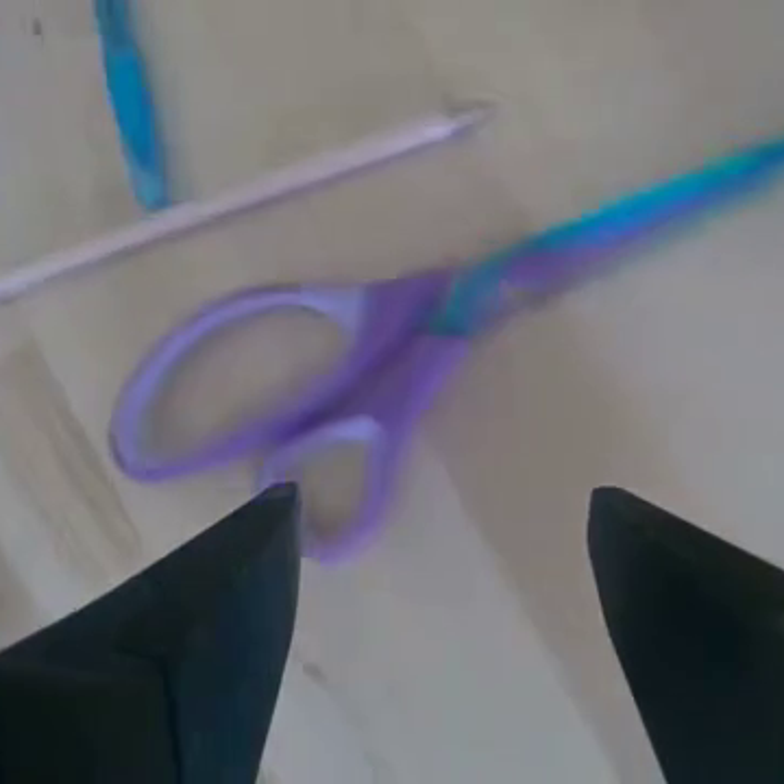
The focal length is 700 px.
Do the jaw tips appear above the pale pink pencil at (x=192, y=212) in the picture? No.
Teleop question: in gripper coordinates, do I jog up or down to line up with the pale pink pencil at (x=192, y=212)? Shift up.
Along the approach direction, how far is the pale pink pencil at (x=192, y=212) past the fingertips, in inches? The pale pink pencil at (x=192, y=212): 3.8 in.
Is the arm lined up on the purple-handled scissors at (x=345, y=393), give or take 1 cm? No
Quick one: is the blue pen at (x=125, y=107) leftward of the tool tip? Yes
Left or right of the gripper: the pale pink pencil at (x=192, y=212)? That's left.
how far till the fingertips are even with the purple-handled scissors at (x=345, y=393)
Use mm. Roughly 75 mm ahead of the tips.
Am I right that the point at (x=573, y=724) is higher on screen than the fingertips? No.
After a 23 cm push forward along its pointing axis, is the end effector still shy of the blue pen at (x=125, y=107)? No
